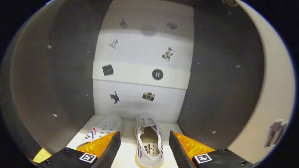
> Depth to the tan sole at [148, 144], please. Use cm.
Close to 23.3 cm.
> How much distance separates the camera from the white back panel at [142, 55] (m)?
Around 0.328 m.
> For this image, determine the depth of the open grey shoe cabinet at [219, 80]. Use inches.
Roughly 7.3 in.
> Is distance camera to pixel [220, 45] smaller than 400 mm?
Yes.
